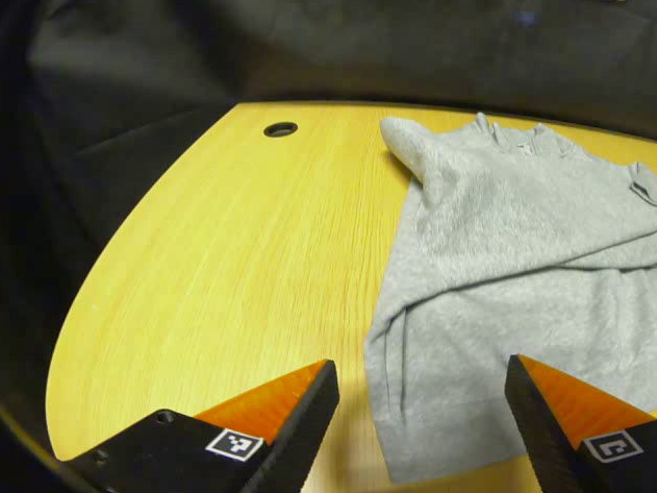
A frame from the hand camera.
Input: What's the distance from my viewpoint to the surface at (405,195) (mm)? No need to be exact.
Output: 338 mm
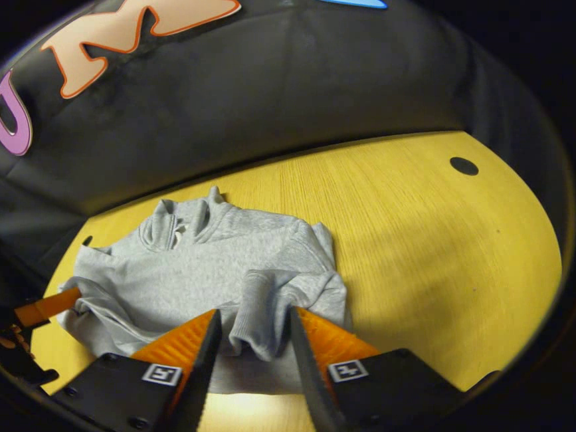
Input: What's the distance from my viewpoint to the surface at (165,109) (mm)? No need to be exact.
Output: 232 mm
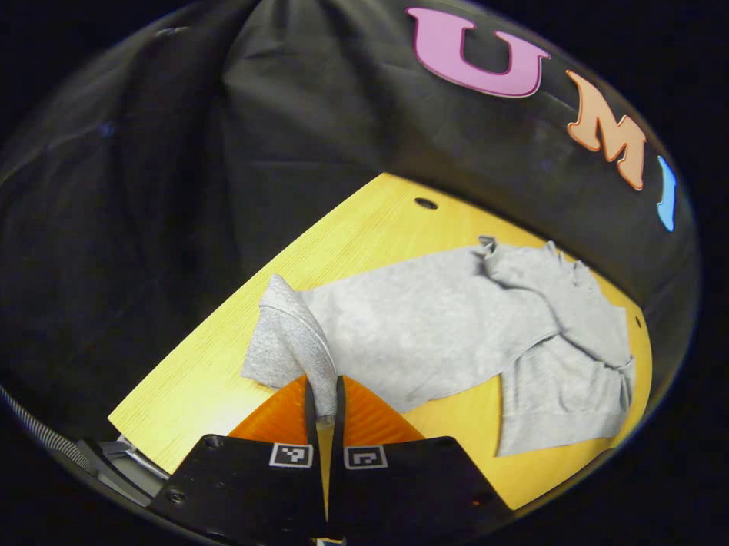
Input: What's the distance from my viewpoint to the surface at (234,185) (mm)? No need to be exact.
Output: 525 mm
